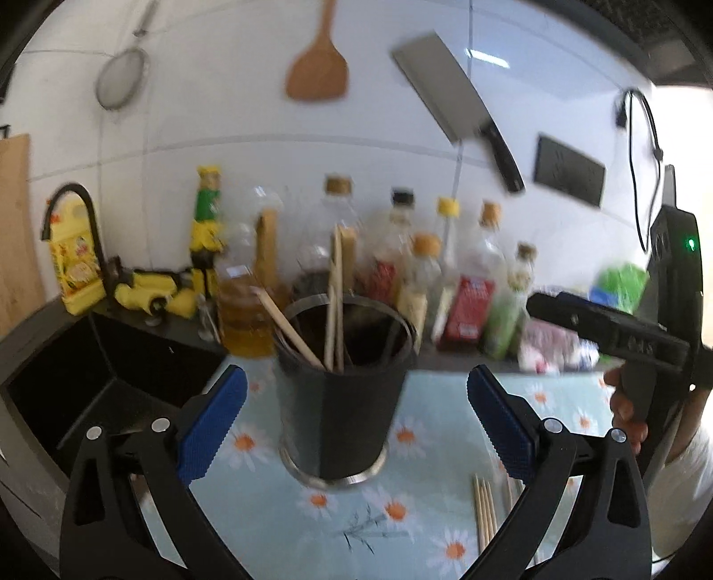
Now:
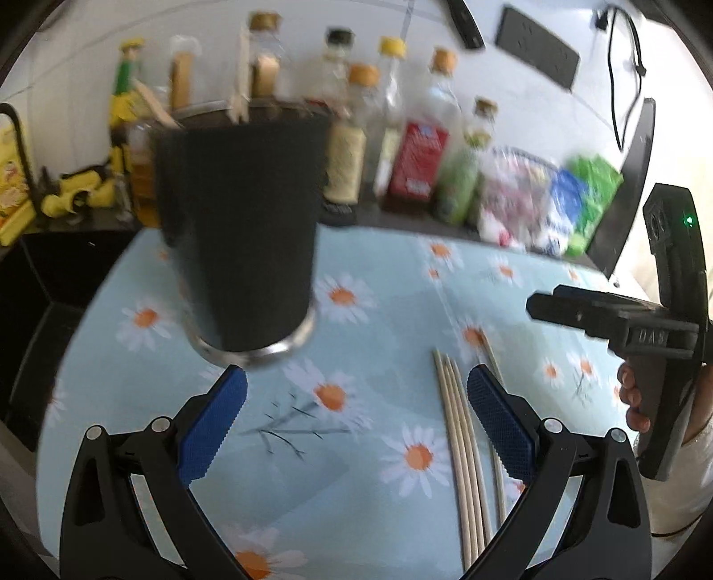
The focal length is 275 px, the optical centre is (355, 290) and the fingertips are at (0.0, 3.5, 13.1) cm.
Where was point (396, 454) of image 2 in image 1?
[439, 549]
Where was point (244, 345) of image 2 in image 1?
[335, 474]
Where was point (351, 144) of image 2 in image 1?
[415, 308]
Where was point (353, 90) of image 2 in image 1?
[417, 260]
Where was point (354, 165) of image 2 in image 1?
[418, 325]
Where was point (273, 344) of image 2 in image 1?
[356, 475]
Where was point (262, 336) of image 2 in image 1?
[350, 471]
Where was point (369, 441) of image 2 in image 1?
[420, 540]
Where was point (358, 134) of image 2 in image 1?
[421, 299]
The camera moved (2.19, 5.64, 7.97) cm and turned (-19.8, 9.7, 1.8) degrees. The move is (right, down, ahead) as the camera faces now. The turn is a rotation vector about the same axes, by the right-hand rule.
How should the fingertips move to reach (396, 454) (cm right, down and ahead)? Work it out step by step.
Match in image 1: (439, 549)
Lens distortion: too large to triangulate
Estimated depth ≈ 15.8 cm
Right of the camera ≈ 2.7 cm
Down from the camera ≈ 10.9 cm
From the fingertips = (right, down, depth) - fingertips = (2.7, 10.9, 15.8) - (0.0, 3.5, 13.1) = (2.7, 7.4, 2.7) cm
If I closed now, would that point be between the fingertips? no
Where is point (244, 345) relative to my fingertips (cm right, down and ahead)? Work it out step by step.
Match in image 1: (335, 474)
Lens distortion: too large to triangulate
Estimated depth ≈ 18.1 cm
Right of the camera ≈ -7.9 cm
Down from the camera ≈ 3.9 cm
From the fingertips = (right, down, depth) - fingertips = (-7.9, 3.9, 18.1) - (0.0, 3.5, 13.1) = (-7.9, 0.4, 5.0) cm
If I closed now, would that point be between the fingertips? no
